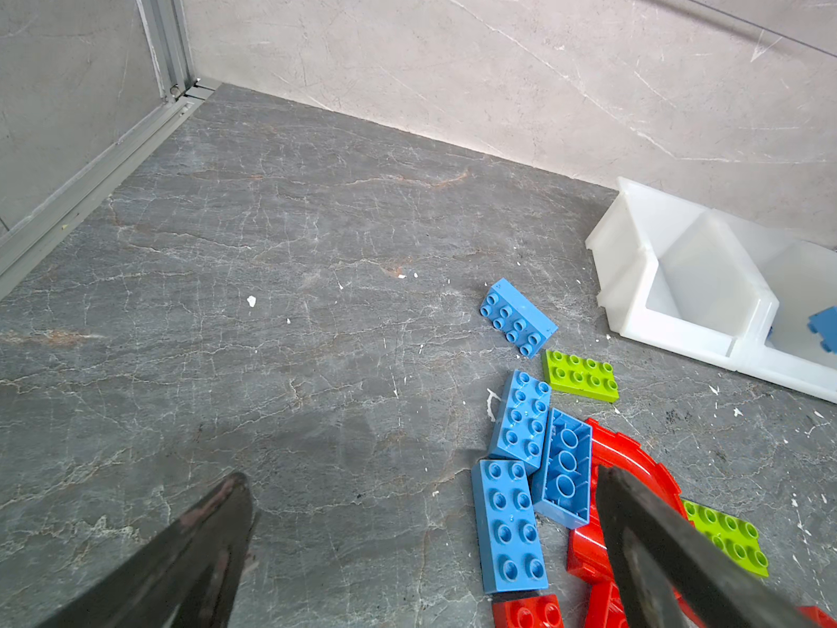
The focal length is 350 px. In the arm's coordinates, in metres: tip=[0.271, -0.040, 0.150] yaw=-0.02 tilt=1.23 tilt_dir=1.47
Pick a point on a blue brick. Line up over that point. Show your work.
Blue brick: at (505, 512)
Spot straight below the gripper: (367, 580)
Error right in the image ≈ 0.078 m
Error up in the image ≈ 0.031 m
Image right, in the arm's axes = (cos(yaw), sin(yaw)) = (cos(-0.02), sin(-0.02)) = (1.000, -0.020)
Image up, in the arm's axes = (-sin(yaw), cos(yaw)) = (0.020, 1.000)
Move = error right × image right + error up × image up = 0.078 × (1.000, -0.020) + 0.031 × (0.020, 1.000) = (0.079, 0.029) m
New position = tip + move = (0.271, -0.040) + (0.079, 0.029) = (0.350, -0.011) m
Distance to move = √(0.079² + 0.029²) = 0.084 m
Lined up before the move (within 0.02 m)? 0.084 ≥ 0.02, so no
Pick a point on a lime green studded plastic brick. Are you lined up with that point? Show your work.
Lime green studded plastic brick: at (730, 532)
Spot straight below the gripper: (367, 580)
Error right in the image ≈ 0.253 m
Error up in the image ≈ 0.028 m
Image right, in the arm's axes = (cos(yaw), sin(yaw)) = (cos(-0.02), sin(-0.02)) = (1.000, -0.020)
Image up, in the arm's axes = (-sin(yaw), cos(yaw)) = (0.020, 1.000)
Move = error right × image right + error up × image up = 0.253 × (1.000, -0.020) + 0.028 × (0.020, 1.000) = (0.254, 0.023) m
New position = tip + move = (0.271, -0.040) + (0.254, 0.023) = (0.525, -0.017) m
Distance to move = √(0.254² + 0.023²) = 0.255 m
Lined up (within 0.02 m)? 0.255 ≥ 0.02, so no
